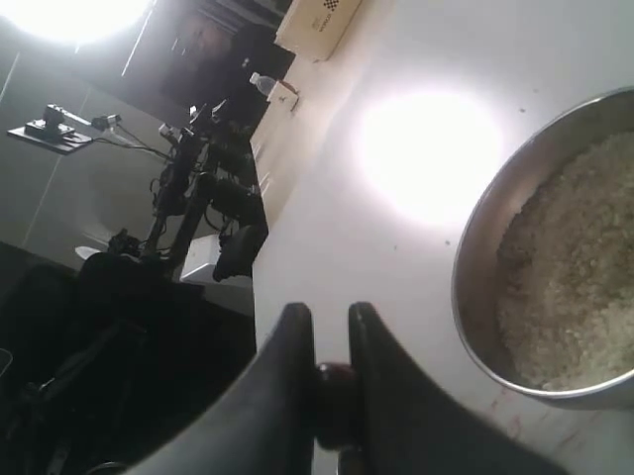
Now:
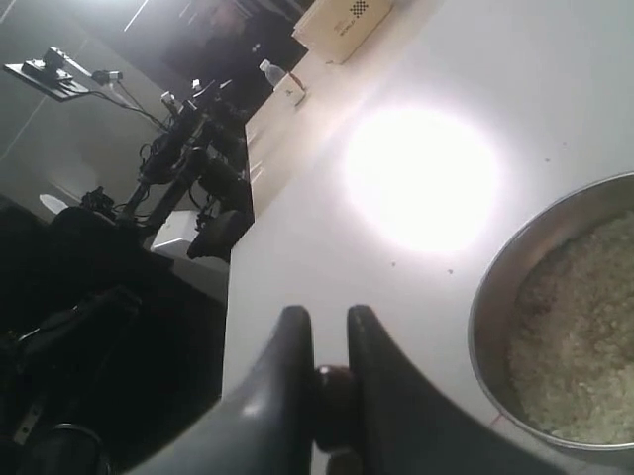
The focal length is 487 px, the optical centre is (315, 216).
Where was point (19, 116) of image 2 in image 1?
[36, 177]
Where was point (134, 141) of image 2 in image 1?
[148, 177]
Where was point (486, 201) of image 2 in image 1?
[471, 165]
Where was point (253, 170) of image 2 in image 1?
[262, 183]
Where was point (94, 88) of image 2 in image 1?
[96, 135]
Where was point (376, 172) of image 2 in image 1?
[369, 159]
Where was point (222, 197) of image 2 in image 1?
[237, 215]
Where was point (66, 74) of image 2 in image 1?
[68, 128]
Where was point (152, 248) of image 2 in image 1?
[181, 279]
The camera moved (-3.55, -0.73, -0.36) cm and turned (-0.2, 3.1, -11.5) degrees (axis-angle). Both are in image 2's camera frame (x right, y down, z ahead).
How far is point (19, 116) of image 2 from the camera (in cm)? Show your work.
In image 1: (36, 177)
Lens distortion: small
With the camera's turn undone = (36, 177) rotated by (0.2, -3.1, 11.5) degrees = (14, 115)
Parallax in x = 14 - 19 = -5 px, too small to triangulate
Estimated depth: about 335.5 cm
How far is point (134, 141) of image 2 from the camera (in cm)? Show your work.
In image 1: (148, 177)
Lens distortion: small
With the camera's turn undone = (148, 177) rotated by (0.2, -3.1, 11.5) degrees = (130, 139)
Parallax in x = 130 - 134 = -4 px, too small to triangulate
Estimated depth: about 345.4 cm
